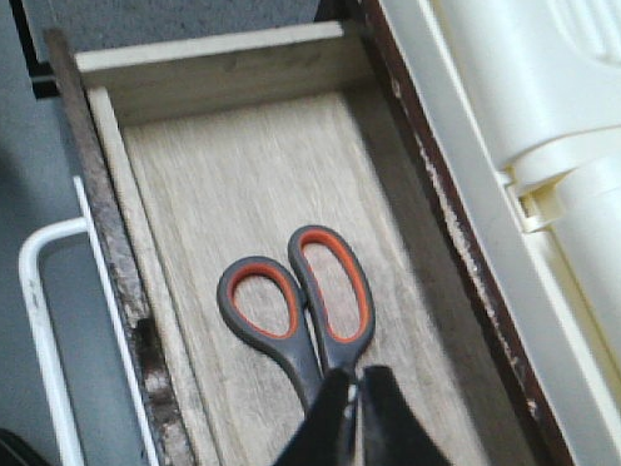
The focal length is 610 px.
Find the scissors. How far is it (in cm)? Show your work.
Pixel: (289, 348)
Opposite edges: (266, 257), (353, 369)
Size in the image = sqrt((353 - 266)**2 + (369 - 257)**2) = 142 px
True size ~ 7.3 cm
Depth = focal length * true size / size in the image = 610 * 7.3 / 142 = 31.4 cm
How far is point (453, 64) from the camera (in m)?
0.26
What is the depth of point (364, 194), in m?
0.36
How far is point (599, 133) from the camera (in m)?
0.23
